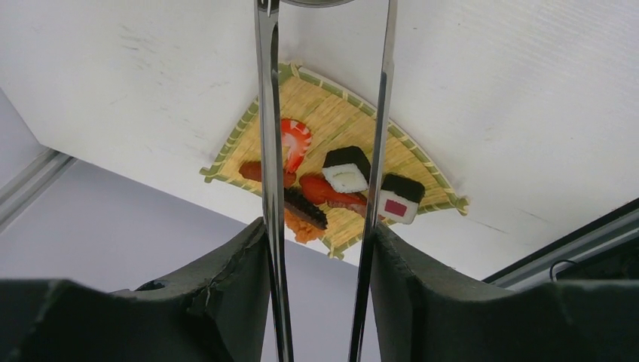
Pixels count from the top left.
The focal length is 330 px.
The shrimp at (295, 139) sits 18.1 centimetres from the gripper's fingertips.
